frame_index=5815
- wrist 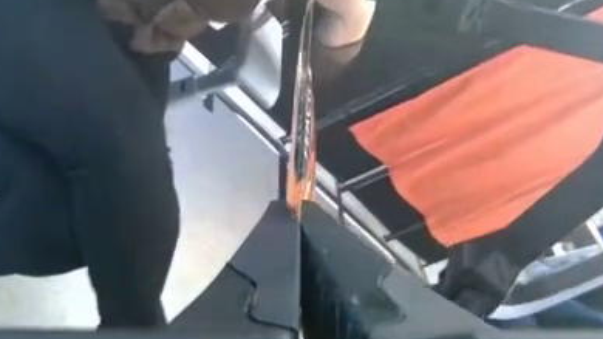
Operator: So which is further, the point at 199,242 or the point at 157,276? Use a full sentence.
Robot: For the point at 199,242 versus the point at 157,276, the deeper object is the point at 199,242.
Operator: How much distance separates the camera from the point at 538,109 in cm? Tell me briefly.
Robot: The depth of the point at 538,109 is 245.8 cm.
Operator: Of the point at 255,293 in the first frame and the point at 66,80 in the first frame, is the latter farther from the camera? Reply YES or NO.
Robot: YES
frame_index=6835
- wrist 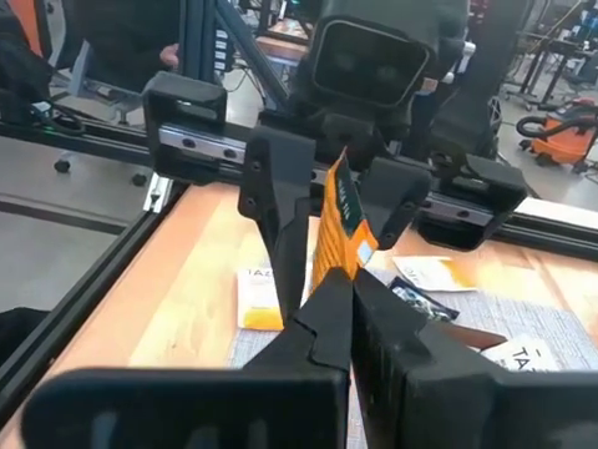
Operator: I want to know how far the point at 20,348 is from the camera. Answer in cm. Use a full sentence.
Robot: The estimated depth of the point at 20,348 from the camera is 30.1 cm.
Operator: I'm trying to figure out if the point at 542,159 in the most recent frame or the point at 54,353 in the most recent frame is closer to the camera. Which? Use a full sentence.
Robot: Between the point at 542,159 in the most recent frame and the point at 54,353 in the most recent frame, the one more in the foreground is the point at 54,353 in the most recent frame.
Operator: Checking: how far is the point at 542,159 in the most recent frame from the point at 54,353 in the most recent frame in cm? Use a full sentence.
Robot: The segment joining the point at 542,159 in the most recent frame and the point at 54,353 in the most recent frame has a length of 427.7 cm.
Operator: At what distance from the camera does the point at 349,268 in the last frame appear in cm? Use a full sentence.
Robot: Relative to the camera, the point at 349,268 in the last frame sits at a depth of 10.1 cm.
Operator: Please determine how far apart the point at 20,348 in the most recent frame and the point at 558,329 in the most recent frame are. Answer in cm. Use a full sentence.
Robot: The vector from the point at 20,348 in the most recent frame to the point at 558,329 in the most recent frame has a length of 49.9 cm.
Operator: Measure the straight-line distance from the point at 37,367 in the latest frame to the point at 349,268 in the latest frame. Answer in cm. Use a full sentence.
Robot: The Euclidean distance from the point at 37,367 in the latest frame to the point at 349,268 in the latest frame measures 29.1 cm.
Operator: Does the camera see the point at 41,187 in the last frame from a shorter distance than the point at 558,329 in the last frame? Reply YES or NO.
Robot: NO
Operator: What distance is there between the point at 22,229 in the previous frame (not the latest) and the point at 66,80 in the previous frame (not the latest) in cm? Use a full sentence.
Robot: The direct distance between the point at 22,229 in the previous frame (not the latest) and the point at 66,80 in the previous frame (not the latest) works out to 23.3 cm.
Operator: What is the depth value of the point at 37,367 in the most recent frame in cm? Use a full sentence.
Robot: The point at 37,367 in the most recent frame is at a depth of 29.3 cm.
